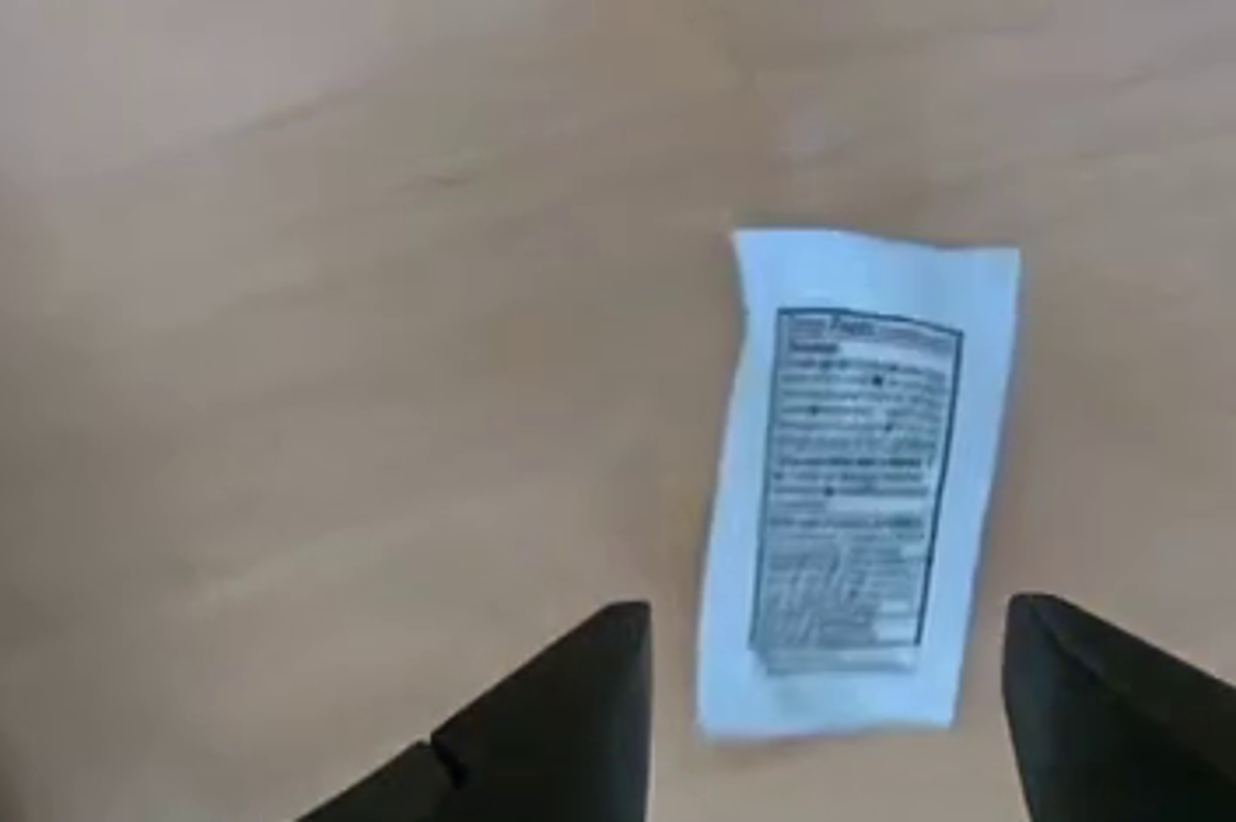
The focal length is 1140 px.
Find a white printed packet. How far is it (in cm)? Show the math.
Pixel: (877, 320)
Edge pixels: (720, 478), (985, 504)
Apparent size = sqrt((985 - 720)**2 + (504 - 478)**2) = 266 px
Real size ~ 3.2 cm
Distance from the camera = focal length * real size / apparent size = 1140 * 3.2 / 266 = 13.7 cm
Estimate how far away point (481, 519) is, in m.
0.137
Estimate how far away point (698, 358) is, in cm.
12.9
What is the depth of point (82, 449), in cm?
13.4
